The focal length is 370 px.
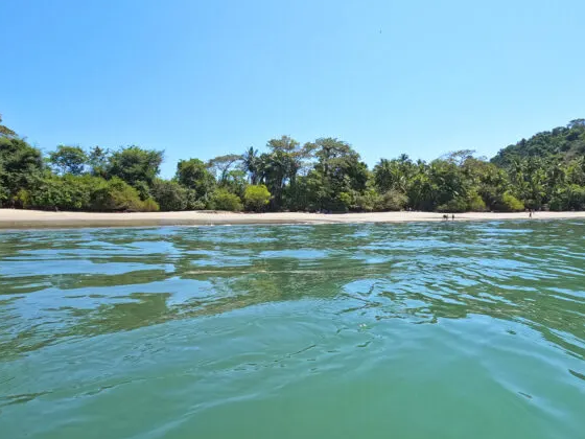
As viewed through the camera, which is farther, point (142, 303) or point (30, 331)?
point (142, 303)

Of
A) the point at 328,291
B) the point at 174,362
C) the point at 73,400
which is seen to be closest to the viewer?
the point at 73,400

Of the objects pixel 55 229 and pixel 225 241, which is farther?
pixel 55 229

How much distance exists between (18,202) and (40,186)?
2589 millimetres

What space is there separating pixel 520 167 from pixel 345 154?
32010 millimetres

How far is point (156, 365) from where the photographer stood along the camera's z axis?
3.56m

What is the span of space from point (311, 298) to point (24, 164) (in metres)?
40.4

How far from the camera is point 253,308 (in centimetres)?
578

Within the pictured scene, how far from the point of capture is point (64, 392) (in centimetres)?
295

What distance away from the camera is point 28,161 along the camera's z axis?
35.9m

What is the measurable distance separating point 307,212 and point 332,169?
7.44 meters

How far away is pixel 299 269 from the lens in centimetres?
989

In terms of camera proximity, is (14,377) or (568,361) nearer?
(14,377)

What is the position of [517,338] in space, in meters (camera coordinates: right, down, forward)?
(2.82, 1.50, 4.79)

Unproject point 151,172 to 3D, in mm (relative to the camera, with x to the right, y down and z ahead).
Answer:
(-16875, -5528, 43468)

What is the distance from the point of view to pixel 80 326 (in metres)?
4.66

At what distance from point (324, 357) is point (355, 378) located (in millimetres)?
520

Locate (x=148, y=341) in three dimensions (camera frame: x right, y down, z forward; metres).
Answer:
(-1.72, 1.46, 4.22)

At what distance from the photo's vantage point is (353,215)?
140 ft

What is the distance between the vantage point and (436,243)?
1805cm

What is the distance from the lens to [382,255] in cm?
1307

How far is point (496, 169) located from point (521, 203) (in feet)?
20.2

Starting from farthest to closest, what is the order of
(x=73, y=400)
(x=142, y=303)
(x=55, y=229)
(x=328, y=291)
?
(x=55, y=229)
(x=328, y=291)
(x=142, y=303)
(x=73, y=400)
